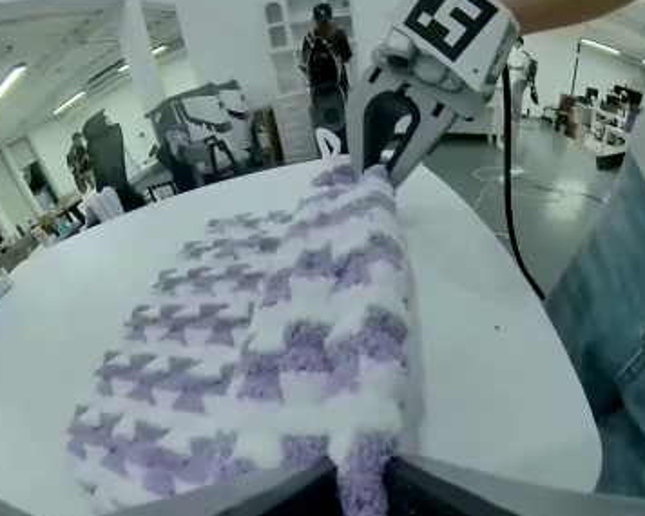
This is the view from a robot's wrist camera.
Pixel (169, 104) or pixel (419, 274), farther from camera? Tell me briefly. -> Pixel (169, 104), by depth.
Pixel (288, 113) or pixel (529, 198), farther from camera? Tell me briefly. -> Pixel (288, 113), by depth.
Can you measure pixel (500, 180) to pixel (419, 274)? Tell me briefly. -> Just about 330cm.
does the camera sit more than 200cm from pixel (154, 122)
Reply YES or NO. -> YES
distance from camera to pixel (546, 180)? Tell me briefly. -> Pixel (546, 180) sits about 268cm away.
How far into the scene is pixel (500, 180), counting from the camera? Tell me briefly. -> Roughly 277cm.
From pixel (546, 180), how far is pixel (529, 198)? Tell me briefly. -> Roughly 68cm.
